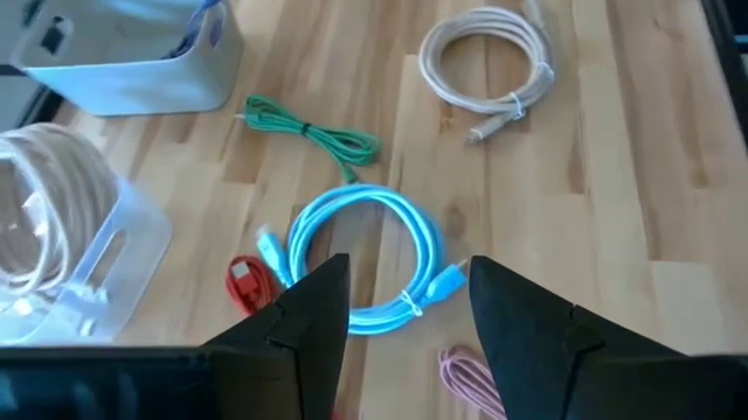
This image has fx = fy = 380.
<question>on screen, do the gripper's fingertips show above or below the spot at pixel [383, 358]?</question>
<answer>Above.</answer>
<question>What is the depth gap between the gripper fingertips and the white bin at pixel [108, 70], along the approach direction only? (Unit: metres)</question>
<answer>Approx. 0.290 m.</answer>
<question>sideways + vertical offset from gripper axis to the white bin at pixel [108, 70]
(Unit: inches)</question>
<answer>Left: 10.7 in; up: 2.4 in.</answer>
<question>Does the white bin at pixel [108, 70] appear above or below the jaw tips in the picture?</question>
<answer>Above.</answer>
